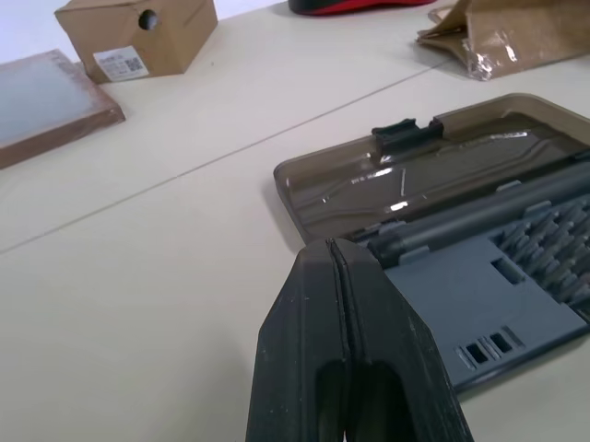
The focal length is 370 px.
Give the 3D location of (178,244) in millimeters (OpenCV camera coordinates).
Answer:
(-66, 13, 207)

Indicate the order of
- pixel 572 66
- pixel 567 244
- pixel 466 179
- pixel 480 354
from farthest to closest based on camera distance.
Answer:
pixel 572 66 → pixel 466 179 → pixel 567 244 → pixel 480 354

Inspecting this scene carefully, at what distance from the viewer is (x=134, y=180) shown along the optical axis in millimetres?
265

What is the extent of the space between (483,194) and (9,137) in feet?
1.225

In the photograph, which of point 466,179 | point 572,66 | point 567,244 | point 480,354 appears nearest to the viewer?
point 480,354

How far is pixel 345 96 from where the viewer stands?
0.325 metres

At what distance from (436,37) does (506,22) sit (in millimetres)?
69

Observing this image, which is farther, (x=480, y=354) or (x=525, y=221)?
(x=525, y=221)

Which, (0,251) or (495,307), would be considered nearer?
(495,307)

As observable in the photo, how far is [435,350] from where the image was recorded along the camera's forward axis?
6.3 cm

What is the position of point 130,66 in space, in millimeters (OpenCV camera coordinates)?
(-188, -178, 412)

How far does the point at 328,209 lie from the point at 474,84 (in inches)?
8.16

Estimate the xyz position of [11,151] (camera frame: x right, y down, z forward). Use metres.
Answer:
(-0.240, -0.059, 0.304)

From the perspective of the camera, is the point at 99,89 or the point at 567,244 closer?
the point at 567,244

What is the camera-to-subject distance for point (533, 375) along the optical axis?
0.129 meters

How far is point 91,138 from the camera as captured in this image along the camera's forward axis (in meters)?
0.326

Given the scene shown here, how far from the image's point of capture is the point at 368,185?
0.224 m

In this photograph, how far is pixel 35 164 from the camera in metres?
0.303

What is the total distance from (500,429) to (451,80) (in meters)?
0.297

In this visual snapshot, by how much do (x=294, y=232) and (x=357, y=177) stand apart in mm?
61

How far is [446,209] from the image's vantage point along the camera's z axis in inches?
7.31

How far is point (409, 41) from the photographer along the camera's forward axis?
0.410 m

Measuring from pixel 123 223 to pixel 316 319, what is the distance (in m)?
0.201
